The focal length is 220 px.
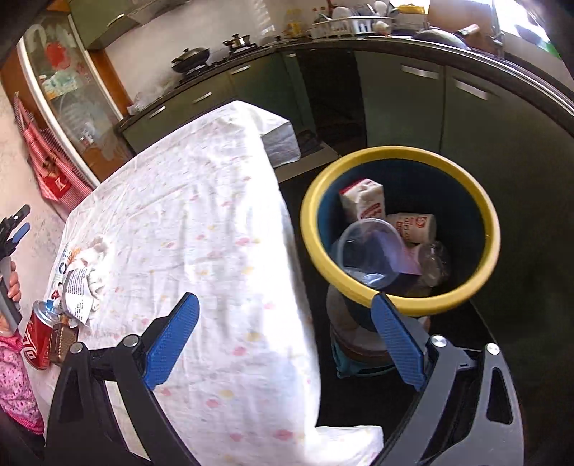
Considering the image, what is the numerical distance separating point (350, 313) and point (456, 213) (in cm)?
24.6

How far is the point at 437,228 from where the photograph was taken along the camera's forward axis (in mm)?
280

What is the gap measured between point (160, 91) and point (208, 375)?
200.5 centimetres

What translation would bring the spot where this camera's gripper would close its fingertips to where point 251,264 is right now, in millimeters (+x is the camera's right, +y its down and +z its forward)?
(-26, -15, 32)

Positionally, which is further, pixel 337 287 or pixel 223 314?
pixel 337 287

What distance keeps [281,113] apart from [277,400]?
173.3cm

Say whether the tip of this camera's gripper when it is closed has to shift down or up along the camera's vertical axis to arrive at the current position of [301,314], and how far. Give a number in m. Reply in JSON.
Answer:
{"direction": "down", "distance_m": 0.022}

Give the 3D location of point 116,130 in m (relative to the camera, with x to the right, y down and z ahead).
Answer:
(-1.243, -0.777, 1.129)

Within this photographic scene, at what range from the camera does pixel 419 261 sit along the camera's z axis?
0.258m

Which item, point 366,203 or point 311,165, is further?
point 311,165

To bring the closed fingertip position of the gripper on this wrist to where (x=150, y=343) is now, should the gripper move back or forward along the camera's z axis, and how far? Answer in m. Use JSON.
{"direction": "back", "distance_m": 0.063}

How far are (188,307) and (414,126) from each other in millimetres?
738

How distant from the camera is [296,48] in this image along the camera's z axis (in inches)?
36.17

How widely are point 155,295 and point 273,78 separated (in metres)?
1.618

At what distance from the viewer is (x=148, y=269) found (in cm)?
19.5

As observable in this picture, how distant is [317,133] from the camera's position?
144.2cm

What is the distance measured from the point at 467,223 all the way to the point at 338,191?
184 mm

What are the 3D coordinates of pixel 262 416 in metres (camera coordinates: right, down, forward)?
(-0.013, 0.104, 0.094)

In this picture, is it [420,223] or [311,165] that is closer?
[420,223]

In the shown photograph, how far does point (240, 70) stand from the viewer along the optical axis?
1.178 m

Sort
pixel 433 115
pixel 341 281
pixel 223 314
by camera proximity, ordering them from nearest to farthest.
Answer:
pixel 223 314, pixel 341 281, pixel 433 115

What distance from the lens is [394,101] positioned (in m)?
0.558

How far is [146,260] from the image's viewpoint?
20.5 centimetres

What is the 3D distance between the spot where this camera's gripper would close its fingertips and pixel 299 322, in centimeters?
3.1

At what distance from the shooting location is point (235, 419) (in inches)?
3.74

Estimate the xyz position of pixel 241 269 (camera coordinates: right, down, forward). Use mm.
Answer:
(-33, 25, 162)

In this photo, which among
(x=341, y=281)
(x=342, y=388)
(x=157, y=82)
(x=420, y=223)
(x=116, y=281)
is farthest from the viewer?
(x=157, y=82)
